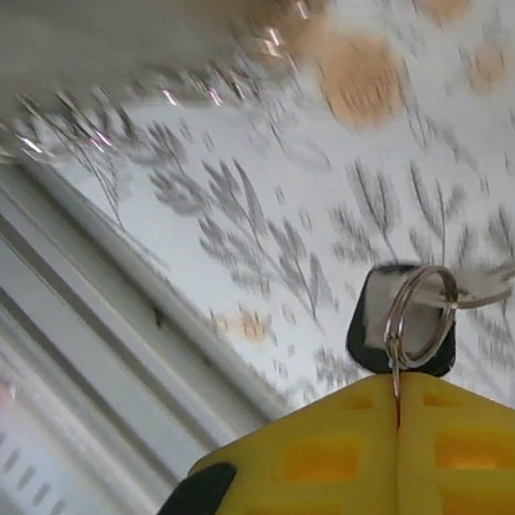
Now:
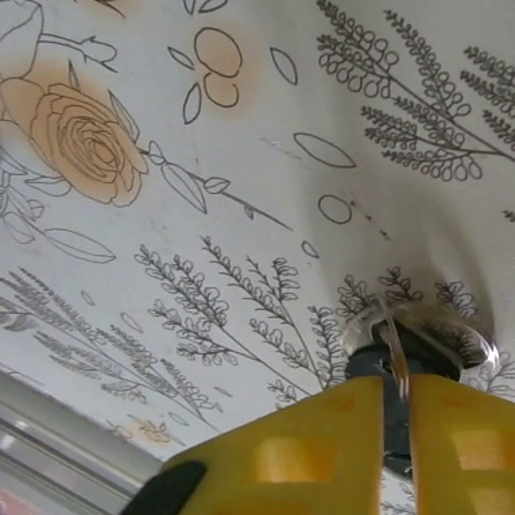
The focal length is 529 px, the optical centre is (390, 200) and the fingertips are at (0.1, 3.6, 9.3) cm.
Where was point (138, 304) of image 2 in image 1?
[323, 206]
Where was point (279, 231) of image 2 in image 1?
[469, 173]
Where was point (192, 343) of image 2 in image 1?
[350, 245]
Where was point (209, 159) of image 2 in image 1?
[448, 118]
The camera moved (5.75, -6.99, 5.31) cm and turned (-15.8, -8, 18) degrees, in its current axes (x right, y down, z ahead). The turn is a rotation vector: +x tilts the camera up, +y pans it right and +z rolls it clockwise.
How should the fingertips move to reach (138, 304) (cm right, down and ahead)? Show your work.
Match in image 1: (323, 206)
Lens distortion: small
With the camera's turn undone = (323, 206) rotated by (15.8, 8, -18) degrees = (378, 69)
Disparity in x = 378 - 138 = 240 px
Pixels from centre = 378 - 390 = -12 px
Depth = (focal length * move right - pixels from centre * move ahead) / disparity = (529 * 5.75 - (-12) * 5.31) / 240 = (3041.75 - (-63.72)) / 240 = 3105.47 / 240 = 12.9 cm
Right of the camera = (x - centre x) * depth / focal length = (138 - 390) * 12.9 / 529 = -6.1 cm
Down from the camera = (y - centre y) * depth / focal length = (304 - 200) * 12.9 / 529 = 2.5 cm
From the fingertips = (right, down, depth) - fingertips = (-6.1, 2.5, 12.9) - (0.1, 3.6, 9.3) = (-6.2, -1.1, 3.6) cm
Would the fingertips close on that exact spot? no
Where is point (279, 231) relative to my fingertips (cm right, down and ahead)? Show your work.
Match in image 1: (469, 173)
Lens distortion: small
With the camera's turn undone = (469, 173) rotated by (15.8, 8, -18) degrees = (515, -19)
Disparity in y = -19 - 231 = -250 px
Pixels from centre = -19 - 200 = -219 px
Depth = (focal length * move down - pixels from centre * move ahead) / disparity = (529 * (-6.99) - (-219) * 5.31) / (-250) = (-3697.71 - (-1162.89)) / (-250) = -2534.82 / (-250) = 10.1 cm
Right of the camera = (x - centre x) * depth / focal length = (279 - 390) * 10.1 / 529 = -2.1 cm
Down from the camera = (y - centre y) * depth / focal length = (231 - 200) * 10.1 / 529 = 0.6 cm
From the fingertips = (right, down, depth) - fingertips = (-2.1, 0.6, 10.1) - (0.1, 3.6, 9.3) = (-2.2, -3.0, 0.8) cm
Would the fingertips close on that exact spot? no
